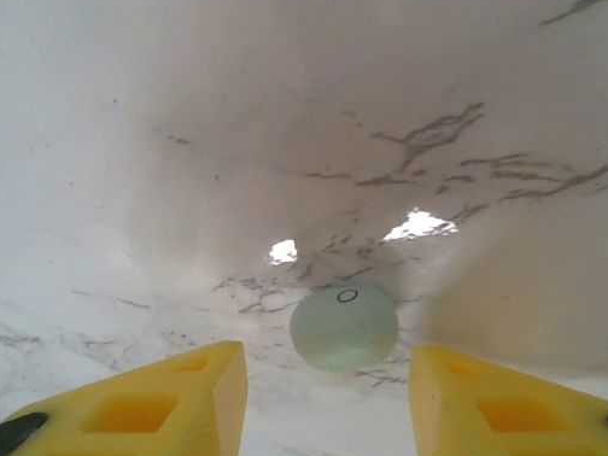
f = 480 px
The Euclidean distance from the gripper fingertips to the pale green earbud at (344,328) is 0.008 m.
